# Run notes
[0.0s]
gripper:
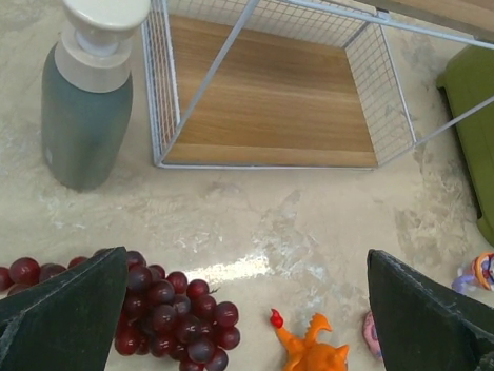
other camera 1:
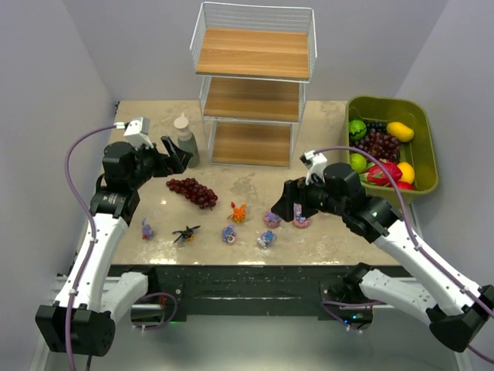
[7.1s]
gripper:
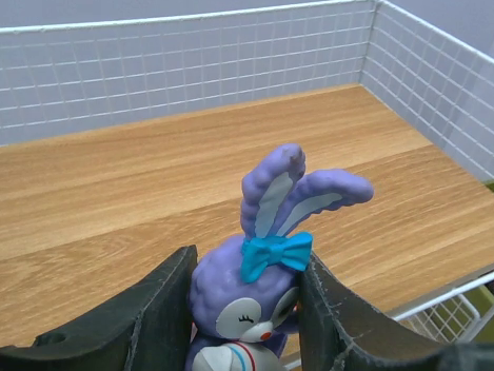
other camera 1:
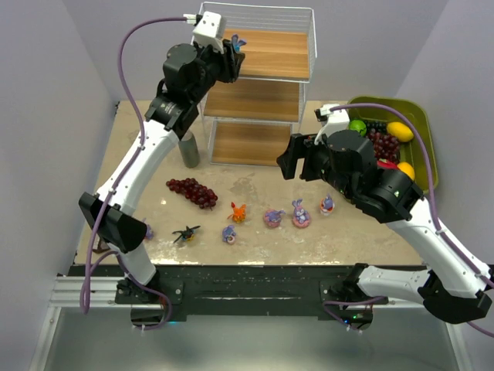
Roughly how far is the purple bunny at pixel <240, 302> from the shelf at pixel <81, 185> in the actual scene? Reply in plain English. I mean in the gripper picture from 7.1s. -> It comes to 6.2 inches.
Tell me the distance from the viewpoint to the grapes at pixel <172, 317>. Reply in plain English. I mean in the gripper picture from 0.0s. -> It's about 12.3 inches away.
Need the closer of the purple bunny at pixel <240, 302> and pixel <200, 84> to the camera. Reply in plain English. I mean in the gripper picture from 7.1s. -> The purple bunny at pixel <240, 302>, I think.
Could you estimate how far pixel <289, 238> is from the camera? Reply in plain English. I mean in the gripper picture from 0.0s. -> Pixel <289, 238> sits about 18.2 inches away.
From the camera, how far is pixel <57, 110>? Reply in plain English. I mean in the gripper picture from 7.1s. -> Maybe 10.4 inches.
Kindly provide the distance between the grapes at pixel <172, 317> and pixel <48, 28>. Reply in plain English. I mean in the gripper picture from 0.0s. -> 12.7 inches
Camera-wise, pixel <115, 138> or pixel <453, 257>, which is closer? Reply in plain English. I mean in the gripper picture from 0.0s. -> Pretty sure it's pixel <115, 138>.
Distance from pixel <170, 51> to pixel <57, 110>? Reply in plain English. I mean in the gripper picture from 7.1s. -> My estimate is 3.2 inches.
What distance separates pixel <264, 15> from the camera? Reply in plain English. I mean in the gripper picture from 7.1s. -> It's about 10.9 inches away.
